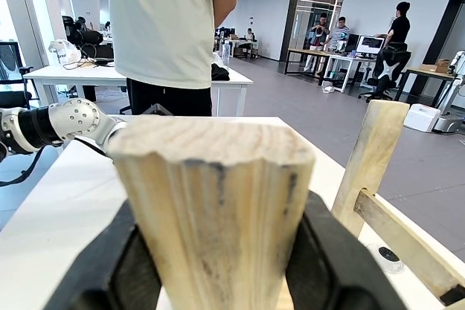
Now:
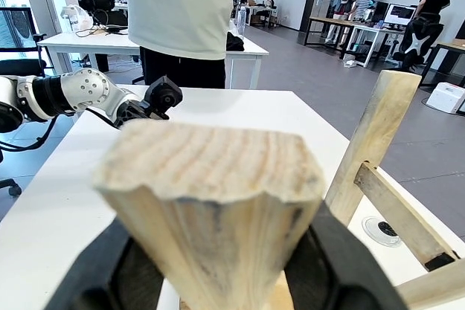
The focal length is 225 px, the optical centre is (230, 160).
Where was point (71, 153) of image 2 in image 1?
[56, 187]
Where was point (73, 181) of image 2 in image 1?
[57, 216]
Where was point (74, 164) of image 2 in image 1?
[59, 199]
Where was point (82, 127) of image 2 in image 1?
[68, 159]
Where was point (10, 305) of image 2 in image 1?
out of view
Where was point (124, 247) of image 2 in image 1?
on the gripper
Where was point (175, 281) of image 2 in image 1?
on the gripper
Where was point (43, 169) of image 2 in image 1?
[25, 205]
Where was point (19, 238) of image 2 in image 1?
out of view
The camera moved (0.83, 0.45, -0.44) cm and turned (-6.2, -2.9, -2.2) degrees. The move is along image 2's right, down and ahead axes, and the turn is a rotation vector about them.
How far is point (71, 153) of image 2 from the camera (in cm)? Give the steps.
Match in image 1: (56, 187)
Lens distortion: small
Without the rotation = (56, 187) rotated by (6.2, 2.9, 2.2) degrees = (74, 156)
Disparity in x = 74 - 71 = 3 px, too small to triangulate
Estimated depth ≈ 44.7 cm
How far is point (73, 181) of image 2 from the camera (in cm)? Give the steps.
Match in image 1: (57, 216)
Lens distortion: small
Without the rotation = (57, 216) rotated by (6.2, 2.9, 2.2) degrees = (76, 183)
Disparity in x = 76 - 73 = 3 px, too small to triangulate
Estimated depth ≈ 38.5 cm
